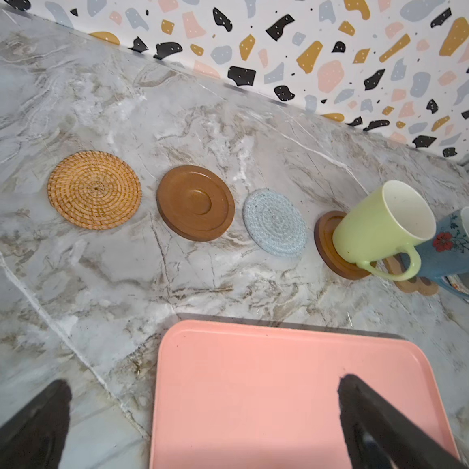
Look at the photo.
<question>Checking: how far is the blue-grey coaster at [273, 221] from my camera right now? (in m)</question>
<answer>Estimated at 0.407 meters.</answer>
<question>What distance is the brown wooden coaster at [195, 202] from the camera at? (in m)</question>
<answer>It's 0.374 meters away.</answer>
<question>pointing line of jaws within 0.02 meters of the brown wooden coaster at [195, 202]
Yes or no?</question>
<answer>no</answer>
<question>Is the gripper going to be short of the light green cup even after moving 0.1 meters in the direction it points? Yes or no?</question>
<answer>yes</answer>
